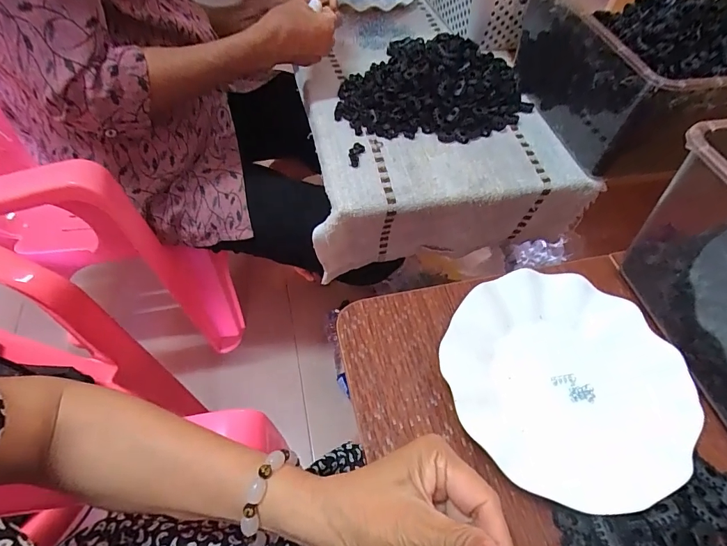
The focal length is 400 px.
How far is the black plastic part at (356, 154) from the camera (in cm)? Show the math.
Edges: (360, 143), (350, 166)
Physical size ≈ 3.1 cm
Apparent size = √((360 - 350)² + (166 - 143)²) = 25 px
Distance = focal length × physical size / apparent size = 400 × 3.1 / 25 = 49.6 cm
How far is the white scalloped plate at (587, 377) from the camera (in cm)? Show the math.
Edges: (450, 390), (697, 390)
Physical size ≈ 19.6 cm
Apparent size = 697 - 450 = 247 px
Distance = focal length × physical size / apparent size = 400 × 19.6 / 247 = 31.7 cm
